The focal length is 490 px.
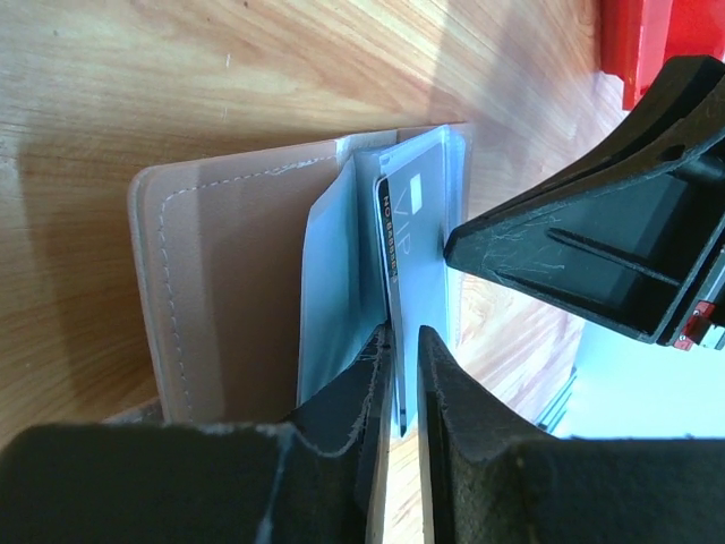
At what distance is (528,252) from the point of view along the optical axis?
167 millimetres

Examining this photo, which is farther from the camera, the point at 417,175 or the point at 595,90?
the point at 595,90

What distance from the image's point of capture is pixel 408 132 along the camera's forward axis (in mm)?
165

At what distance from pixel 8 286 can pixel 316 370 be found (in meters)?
0.07

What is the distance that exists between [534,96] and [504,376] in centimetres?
20.9

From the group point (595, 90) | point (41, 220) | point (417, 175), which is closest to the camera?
point (41, 220)

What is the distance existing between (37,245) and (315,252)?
0.06 metres

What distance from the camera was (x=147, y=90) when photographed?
9.3 cm

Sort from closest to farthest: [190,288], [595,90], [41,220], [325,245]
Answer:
[41,220], [190,288], [325,245], [595,90]

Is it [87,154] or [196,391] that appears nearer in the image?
[87,154]

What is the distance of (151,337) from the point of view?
10.2cm

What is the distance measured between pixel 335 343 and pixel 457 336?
128 millimetres

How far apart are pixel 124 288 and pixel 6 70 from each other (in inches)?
1.59

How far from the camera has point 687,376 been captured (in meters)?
0.64

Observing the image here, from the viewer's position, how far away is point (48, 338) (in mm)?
90

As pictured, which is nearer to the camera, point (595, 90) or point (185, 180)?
point (185, 180)

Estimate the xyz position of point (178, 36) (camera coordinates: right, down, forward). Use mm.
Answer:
(-34, -44, 94)

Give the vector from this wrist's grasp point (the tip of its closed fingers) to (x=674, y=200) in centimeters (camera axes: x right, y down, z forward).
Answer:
(9.4, -4.4, 0.9)

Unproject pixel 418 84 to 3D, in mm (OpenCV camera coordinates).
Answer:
(19, -63, 163)

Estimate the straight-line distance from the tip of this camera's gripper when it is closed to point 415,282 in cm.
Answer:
1.8

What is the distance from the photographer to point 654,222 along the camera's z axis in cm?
16.1

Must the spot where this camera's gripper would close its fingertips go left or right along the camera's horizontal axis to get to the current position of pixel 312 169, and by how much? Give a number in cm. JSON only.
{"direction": "left", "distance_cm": 2.6}

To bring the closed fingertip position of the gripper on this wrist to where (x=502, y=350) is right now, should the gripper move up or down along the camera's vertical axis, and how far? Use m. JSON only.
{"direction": "down", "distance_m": 0.038}

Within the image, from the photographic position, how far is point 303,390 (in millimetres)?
123

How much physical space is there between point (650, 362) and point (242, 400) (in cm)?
71.1

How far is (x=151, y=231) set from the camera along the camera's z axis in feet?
0.32

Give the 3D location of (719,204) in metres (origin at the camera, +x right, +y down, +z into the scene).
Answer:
(0.116, -0.022, 0.148)
